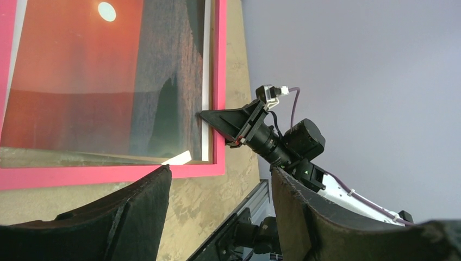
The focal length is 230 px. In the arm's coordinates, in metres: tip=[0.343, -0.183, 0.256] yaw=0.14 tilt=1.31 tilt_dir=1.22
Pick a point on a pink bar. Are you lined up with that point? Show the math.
Pink bar: at (21, 178)
Where the gripper would land if lowered vertically: (44, 171)
Offset right in the image ≈ -0.018 m
Offset up in the image ≈ -0.008 m
Image right, in the arm's axes = (cos(yaw), sin(yaw)) = (cos(0.14), sin(0.14)) = (0.990, 0.140)
Image up, in the arm's axes = (-sin(yaw), cos(yaw)) = (-0.140, 0.990)
Move = offset right × image right + offset up × image up = -0.018 × (0.990, 0.140) + (-0.008) × (-0.140, 0.990) = (-0.017, -0.010) m
Goal = tip + move = (0.343, -0.183) + (-0.017, -0.010) = (0.326, -0.193) m
Distance to move = √((-0.017)² + (-0.010)²) = 0.01972 m
Lined up (within 0.02 m)? 0.01972 < 0.02, so yes
